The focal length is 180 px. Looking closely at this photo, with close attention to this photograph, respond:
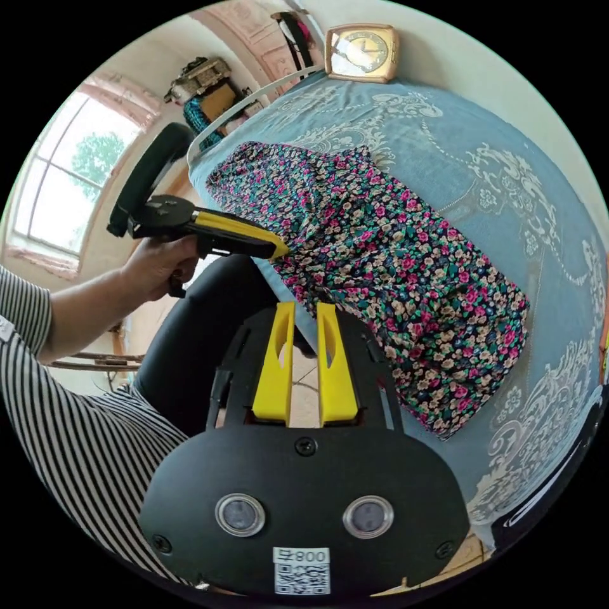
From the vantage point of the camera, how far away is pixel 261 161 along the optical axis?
0.405m

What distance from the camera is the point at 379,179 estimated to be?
28.6 cm

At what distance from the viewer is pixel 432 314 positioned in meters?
0.208

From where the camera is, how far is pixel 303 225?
332mm

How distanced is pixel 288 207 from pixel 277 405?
0.395 meters

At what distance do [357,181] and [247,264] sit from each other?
0.952 ft

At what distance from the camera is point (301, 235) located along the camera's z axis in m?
0.328

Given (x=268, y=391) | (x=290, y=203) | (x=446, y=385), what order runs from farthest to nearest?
(x=290, y=203)
(x=446, y=385)
(x=268, y=391)

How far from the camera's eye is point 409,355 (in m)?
0.221

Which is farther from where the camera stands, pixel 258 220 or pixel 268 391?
pixel 258 220

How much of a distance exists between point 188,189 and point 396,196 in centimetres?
327.8

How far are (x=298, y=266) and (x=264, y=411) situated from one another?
0.285 m

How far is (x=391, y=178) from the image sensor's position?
0.272 meters

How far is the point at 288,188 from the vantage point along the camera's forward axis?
14.40 inches

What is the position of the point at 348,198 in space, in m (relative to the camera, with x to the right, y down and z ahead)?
(0.083, -0.222, 0.309)

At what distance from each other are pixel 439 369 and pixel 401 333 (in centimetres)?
7.7

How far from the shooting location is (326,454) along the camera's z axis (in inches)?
1.67

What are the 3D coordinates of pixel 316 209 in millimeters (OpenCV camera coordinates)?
(20, -207, 331)

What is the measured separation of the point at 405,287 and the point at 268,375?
0.793 feet

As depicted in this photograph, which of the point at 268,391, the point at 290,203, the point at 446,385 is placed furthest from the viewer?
the point at 290,203

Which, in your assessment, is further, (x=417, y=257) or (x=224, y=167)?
(x=224, y=167)

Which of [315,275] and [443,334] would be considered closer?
[443,334]

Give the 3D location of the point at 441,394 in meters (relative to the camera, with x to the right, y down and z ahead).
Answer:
(0.185, 0.115, 0.188)
